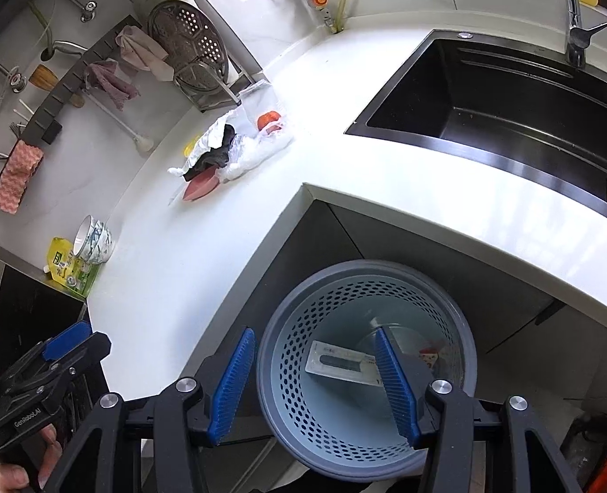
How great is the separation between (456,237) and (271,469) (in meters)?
0.93

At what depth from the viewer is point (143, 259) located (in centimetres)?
47.7

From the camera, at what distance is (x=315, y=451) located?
26.2 centimetres

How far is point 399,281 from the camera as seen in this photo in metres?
0.31

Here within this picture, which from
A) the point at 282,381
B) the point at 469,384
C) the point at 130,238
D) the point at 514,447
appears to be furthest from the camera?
the point at 130,238

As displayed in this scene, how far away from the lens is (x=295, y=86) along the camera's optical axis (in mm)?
515

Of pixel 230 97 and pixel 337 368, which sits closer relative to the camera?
pixel 337 368

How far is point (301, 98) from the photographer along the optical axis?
0.47m

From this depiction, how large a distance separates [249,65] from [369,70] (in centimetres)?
32.2

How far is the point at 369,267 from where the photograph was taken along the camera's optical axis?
31.6cm

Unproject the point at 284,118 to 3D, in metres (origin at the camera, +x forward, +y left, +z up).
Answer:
(0.425, 0.034, 0.219)

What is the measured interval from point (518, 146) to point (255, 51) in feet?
2.11

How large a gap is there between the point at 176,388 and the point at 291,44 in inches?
31.20

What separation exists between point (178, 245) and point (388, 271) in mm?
336

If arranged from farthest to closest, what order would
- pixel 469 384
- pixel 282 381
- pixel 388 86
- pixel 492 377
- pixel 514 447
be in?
pixel 492 377 → pixel 388 86 → pixel 282 381 → pixel 469 384 → pixel 514 447

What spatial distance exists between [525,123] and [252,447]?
1028 mm

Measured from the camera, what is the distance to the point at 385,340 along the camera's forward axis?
10.2 centimetres

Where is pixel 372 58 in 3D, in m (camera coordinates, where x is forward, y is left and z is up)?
(0.451, -0.137, 0.396)

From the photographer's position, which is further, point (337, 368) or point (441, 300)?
point (337, 368)

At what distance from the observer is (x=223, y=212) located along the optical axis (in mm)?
401

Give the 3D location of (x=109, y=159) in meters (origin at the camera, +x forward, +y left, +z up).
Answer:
(0.598, 0.548, 0.259)

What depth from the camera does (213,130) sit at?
0.39m

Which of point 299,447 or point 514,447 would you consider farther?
point 299,447
